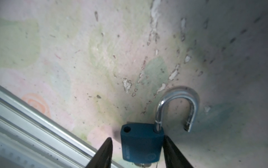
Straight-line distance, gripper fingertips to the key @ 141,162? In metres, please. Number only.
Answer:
0.018
